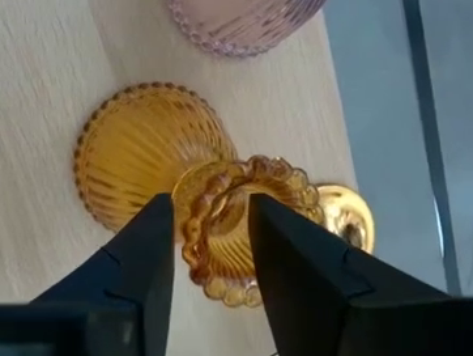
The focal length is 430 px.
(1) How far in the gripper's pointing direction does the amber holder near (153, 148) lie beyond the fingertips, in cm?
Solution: approximately 5.6 cm
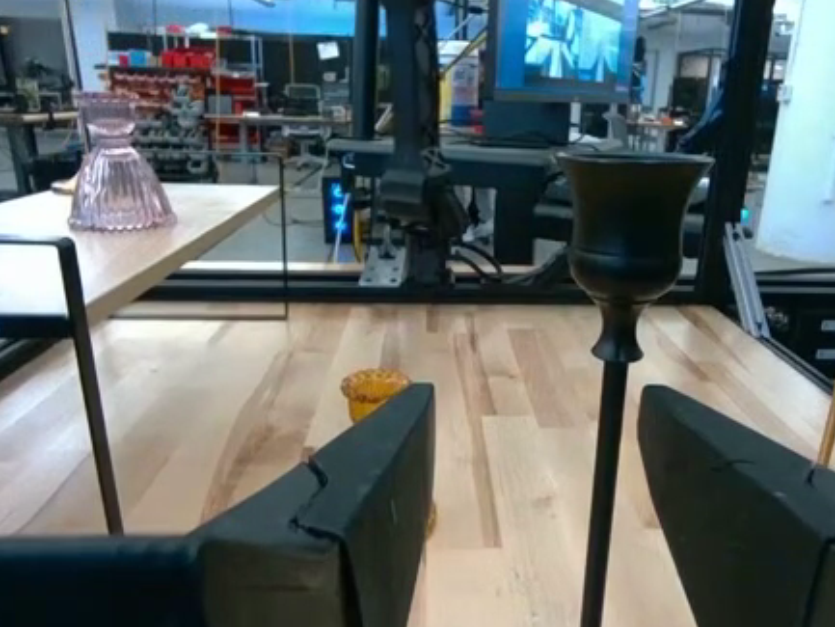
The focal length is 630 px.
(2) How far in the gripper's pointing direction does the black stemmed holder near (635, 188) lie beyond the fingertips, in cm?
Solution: approximately 3.1 cm
